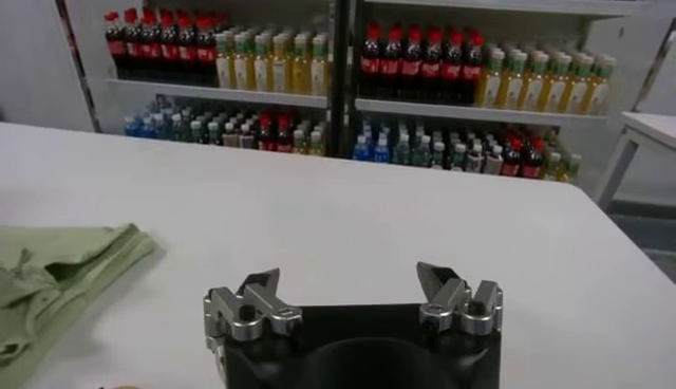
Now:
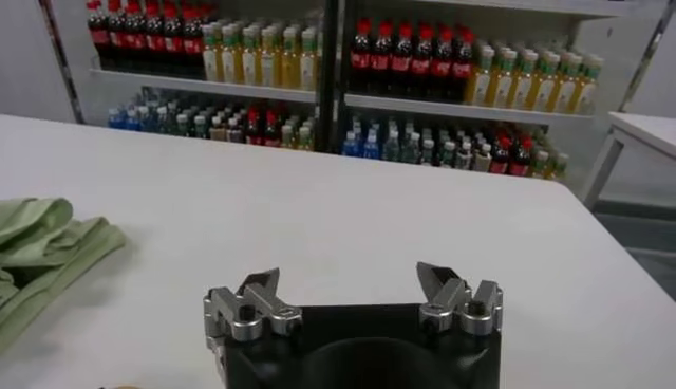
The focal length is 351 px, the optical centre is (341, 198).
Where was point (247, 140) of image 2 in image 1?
[260, 145]
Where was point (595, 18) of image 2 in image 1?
[606, 18]
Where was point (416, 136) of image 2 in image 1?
[427, 139]
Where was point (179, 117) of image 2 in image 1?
[192, 124]
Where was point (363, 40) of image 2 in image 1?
[373, 45]
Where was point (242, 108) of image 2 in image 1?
[254, 114]
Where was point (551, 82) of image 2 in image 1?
[563, 83]
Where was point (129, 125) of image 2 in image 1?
[144, 132]
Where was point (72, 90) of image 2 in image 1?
[90, 99]
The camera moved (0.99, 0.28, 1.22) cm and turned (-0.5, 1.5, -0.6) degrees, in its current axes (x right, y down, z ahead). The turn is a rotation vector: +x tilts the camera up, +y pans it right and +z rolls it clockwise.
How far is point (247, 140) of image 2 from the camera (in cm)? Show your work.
In image 1: (260, 145)
Lens distortion: small
Corrected for the turn = (260, 145) rotated by (0.5, -1.5, 0.6) degrees = (251, 141)
Shift in x = 251 - 247 = 4 px, too small to triangulate
Estimated depth ≈ 140.9 cm
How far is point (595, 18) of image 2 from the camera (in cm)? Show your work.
In image 1: (606, 18)
Lens distortion: small
Corrected for the turn = (606, 18) rotated by (0.5, -1.5, 0.6) degrees = (595, 20)
Shift in y = 20 - 18 = 2 px, too small to triangulate
Estimated depth ≈ 132.9 cm
